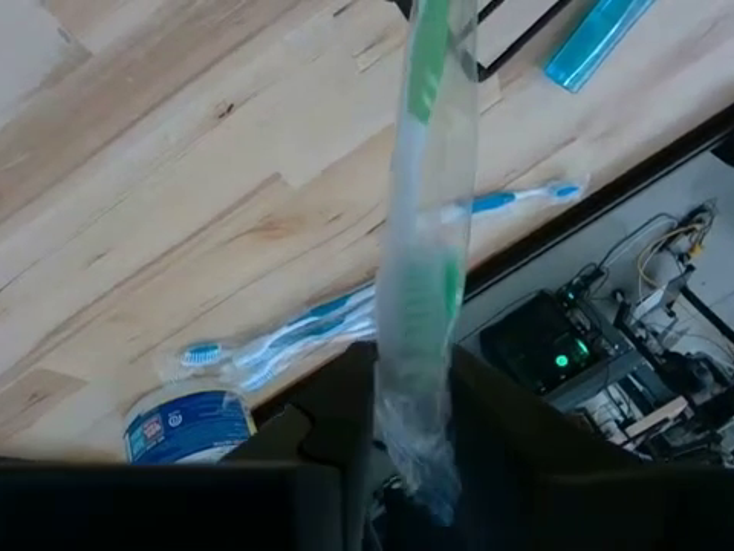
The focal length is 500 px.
**Question:** Along the viewing direction, how far away is pixel column 357, row 195?
**Answer:** approximately 0.344 m

**Question:** Not the pixel distance, the real one: how far is pixel column 445, row 475 from pixel column 438, row 210?
**Answer:** approximately 0.051 m

**Question:** Hey, which is nearer the camera, pixel column 308, row 351 or pixel column 506, row 143?
**Answer:** pixel column 506, row 143

**Question:** Let me check the distance from pixel column 584, row 293 to the wrapped green toothbrush at pixel column 430, row 247.
**Answer:** approximately 3.298 m

**Question:** depth of pixel column 445, row 475
**Answer:** approximately 0.096 m

**Question:** Does the camera see pixel column 95, row 294 from a shorter distance than pixel column 438, row 210? Yes or no?
**Answer:** no

**Question:** From where this photo was taken, how far away is the wrapped green toothbrush at pixel column 430, row 247?
**Answer:** approximately 0.096 m

**Question:** Give me the depth of pixel column 584, row 293.
**Answer:** approximately 3.106 m

